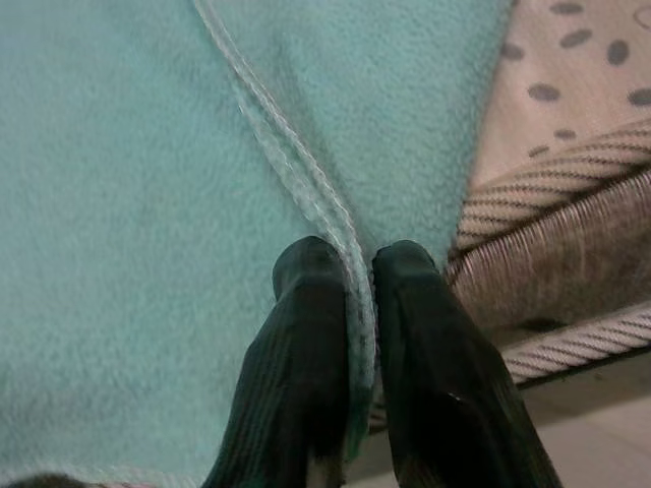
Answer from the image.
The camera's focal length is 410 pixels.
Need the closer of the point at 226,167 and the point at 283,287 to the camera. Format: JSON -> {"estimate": "point at 283,287"}
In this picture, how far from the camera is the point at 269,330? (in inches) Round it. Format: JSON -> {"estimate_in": 3}
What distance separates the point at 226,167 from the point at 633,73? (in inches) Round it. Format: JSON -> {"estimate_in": 4}
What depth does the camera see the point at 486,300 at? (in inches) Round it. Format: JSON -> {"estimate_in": 4}
